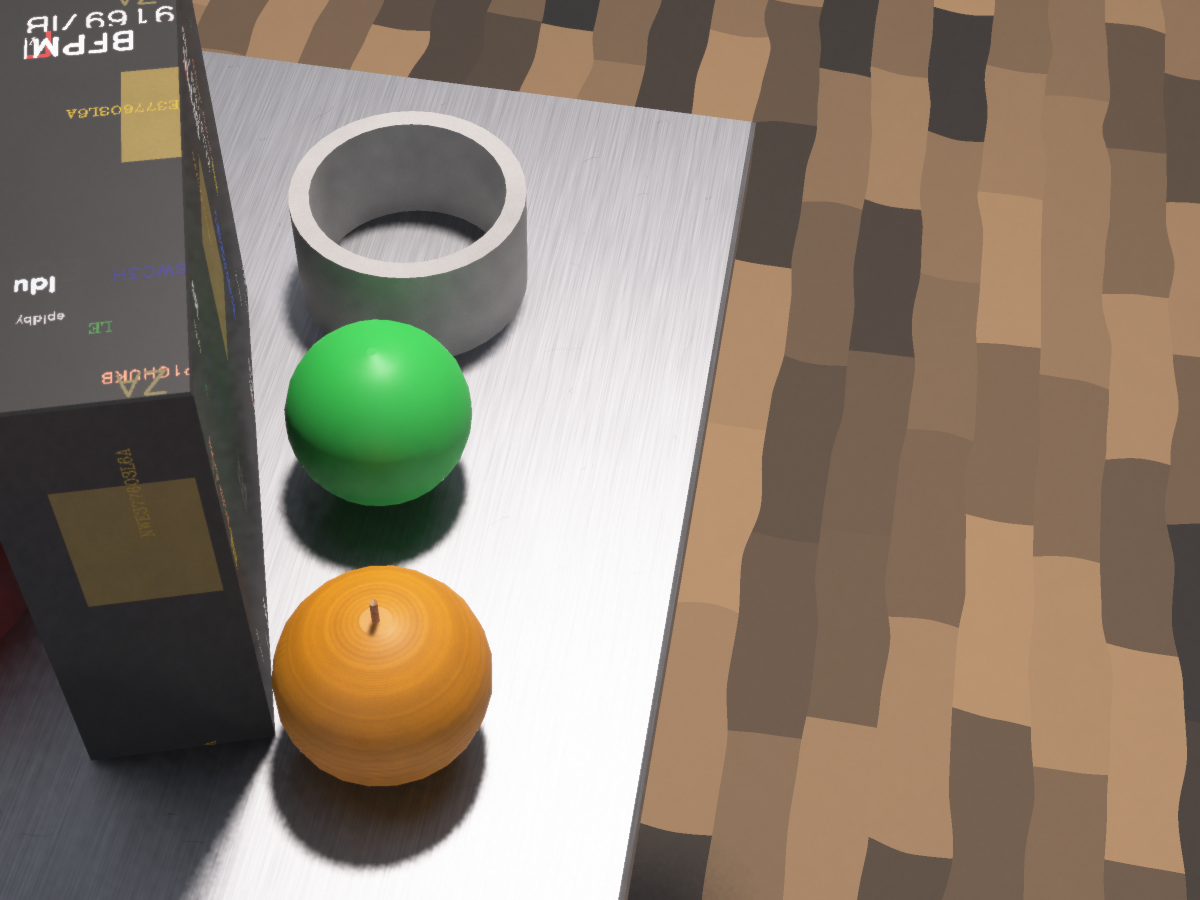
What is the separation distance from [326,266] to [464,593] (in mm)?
137

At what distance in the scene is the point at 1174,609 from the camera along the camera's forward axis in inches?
54.46

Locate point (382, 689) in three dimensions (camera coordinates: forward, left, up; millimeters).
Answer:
(557, 66, -73)

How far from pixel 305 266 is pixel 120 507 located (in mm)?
219

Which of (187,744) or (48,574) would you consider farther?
(187,744)

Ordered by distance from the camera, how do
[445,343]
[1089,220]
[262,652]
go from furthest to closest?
[1089,220], [445,343], [262,652]

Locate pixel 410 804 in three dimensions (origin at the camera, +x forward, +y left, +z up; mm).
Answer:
(600, 62, -116)

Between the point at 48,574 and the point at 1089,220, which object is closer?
the point at 48,574

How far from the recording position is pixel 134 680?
0.57m

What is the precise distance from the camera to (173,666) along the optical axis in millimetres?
570

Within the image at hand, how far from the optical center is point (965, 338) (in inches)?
60.89

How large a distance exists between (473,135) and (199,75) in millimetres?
138

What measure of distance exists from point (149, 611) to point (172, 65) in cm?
16.3

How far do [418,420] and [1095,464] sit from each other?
3.135ft

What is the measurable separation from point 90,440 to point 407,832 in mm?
185

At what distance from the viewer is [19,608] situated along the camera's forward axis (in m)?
0.64

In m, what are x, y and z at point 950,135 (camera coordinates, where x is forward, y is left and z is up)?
(1.701, -0.325, 0.292)

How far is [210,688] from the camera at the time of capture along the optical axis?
58.3 cm

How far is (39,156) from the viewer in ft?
1.72

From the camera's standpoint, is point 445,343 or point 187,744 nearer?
point 187,744

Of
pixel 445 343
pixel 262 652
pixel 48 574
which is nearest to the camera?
pixel 48 574

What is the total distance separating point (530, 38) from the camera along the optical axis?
1772mm

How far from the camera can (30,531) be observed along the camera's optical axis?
505 millimetres
